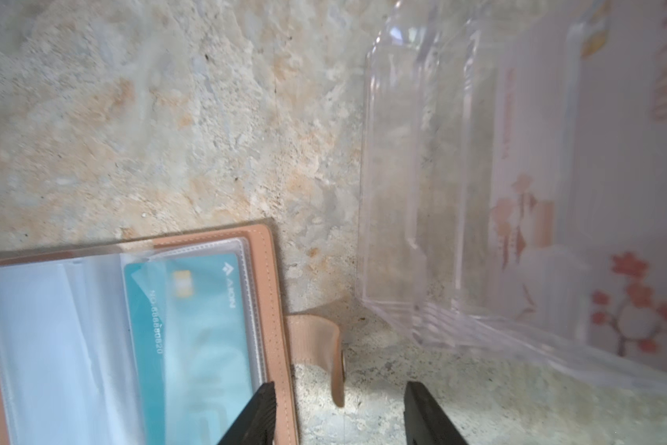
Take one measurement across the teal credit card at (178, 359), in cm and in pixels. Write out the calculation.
Real span ≈ 5.6 cm
Opposite edges: (137, 364), (248, 352)
Apparent span = √((248 − 137)² + (364 − 352)²) = 112 px
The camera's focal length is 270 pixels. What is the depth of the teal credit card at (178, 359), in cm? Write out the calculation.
Distance = focal length × real span ÷ apparent span = 270 × 5.6 ÷ 112 = 13.5 cm
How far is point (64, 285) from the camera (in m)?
0.14
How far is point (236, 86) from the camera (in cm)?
12.6
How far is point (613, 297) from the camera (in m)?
0.06
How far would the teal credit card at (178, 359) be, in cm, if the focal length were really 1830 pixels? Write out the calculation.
Distance = focal length × real span ÷ apparent span = 1830 × 5.6 ÷ 112 = 91.5 cm
